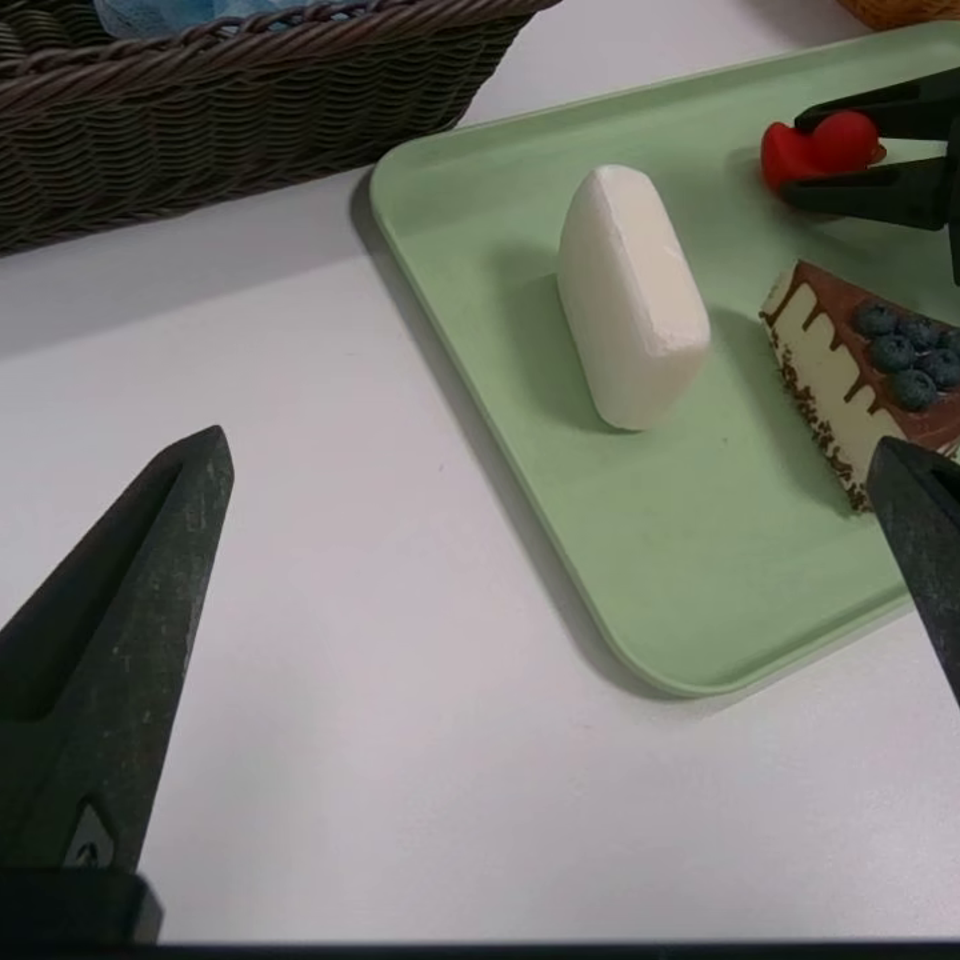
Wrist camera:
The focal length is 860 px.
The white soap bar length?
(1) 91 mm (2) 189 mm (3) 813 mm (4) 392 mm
(1) 91 mm
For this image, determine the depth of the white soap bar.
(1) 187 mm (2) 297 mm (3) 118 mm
(2) 297 mm
